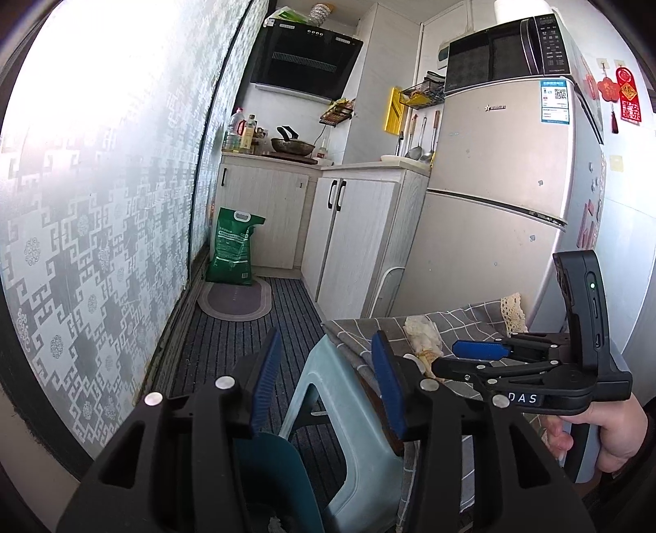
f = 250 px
farther from lens, the fridge at [504, 185] or the tissue at [422, 334]	The fridge.
camera-to-pale blue plastic stool at [328, 410] distance	27.3cm.
Distance (the tissue at [422, 334], the dark teal bin at [271, 468])	32.4cm.
pixel [237, 193] → the fridge at [504, 185] length	130.8cm.
farther from viewpoint pixel [366, 184] vs the dark teal bin at [271, 468]	Pixel [366, 184].
farther from lens, pixel [372, 404] or pixel [200, 375]	Pixel [200, 375].
the pale blue plastic stool at [328, 410] to pixel [372, 404] dist	8.1cm.
